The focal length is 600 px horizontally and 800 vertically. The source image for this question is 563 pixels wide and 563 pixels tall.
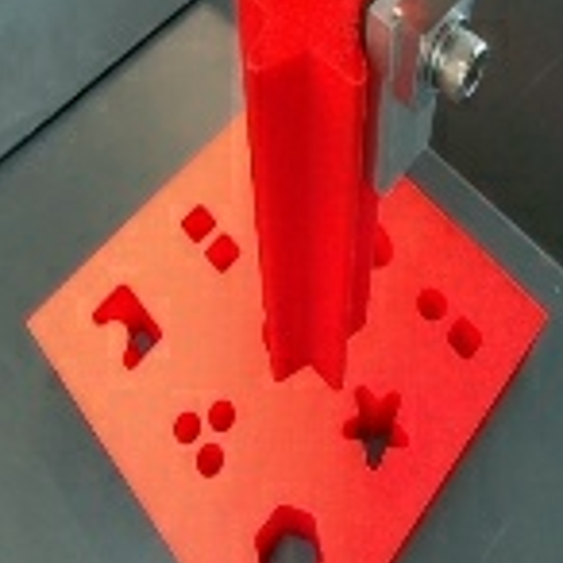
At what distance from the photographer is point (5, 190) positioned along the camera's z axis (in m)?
0.48

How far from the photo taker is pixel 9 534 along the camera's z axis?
38.0 centimetres

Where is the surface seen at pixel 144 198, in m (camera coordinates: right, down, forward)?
(-0.106, -0.049, 0.473)

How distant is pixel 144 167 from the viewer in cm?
48.3

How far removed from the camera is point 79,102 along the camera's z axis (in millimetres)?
514

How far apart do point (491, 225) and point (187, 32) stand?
0.972ft

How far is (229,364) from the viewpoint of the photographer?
0.36 meters

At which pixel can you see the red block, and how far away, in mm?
[237,495], 333 mm

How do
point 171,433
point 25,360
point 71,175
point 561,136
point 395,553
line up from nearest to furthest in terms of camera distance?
1. point 395,553
2. point 171,433
3. point 561,136
4. point 25,360
5. point 71,175

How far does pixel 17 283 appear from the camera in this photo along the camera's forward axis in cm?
44.7

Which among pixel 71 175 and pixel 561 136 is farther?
pixel 71 175

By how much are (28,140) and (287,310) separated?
15.81 inches

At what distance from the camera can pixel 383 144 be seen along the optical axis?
129mm

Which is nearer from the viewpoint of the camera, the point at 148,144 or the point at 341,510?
the point at 341,510

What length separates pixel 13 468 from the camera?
395mm

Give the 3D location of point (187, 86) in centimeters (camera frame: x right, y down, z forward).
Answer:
(-8.1, -12.6, 51.6)

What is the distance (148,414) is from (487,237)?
264mm

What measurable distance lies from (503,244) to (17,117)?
1.280 feet
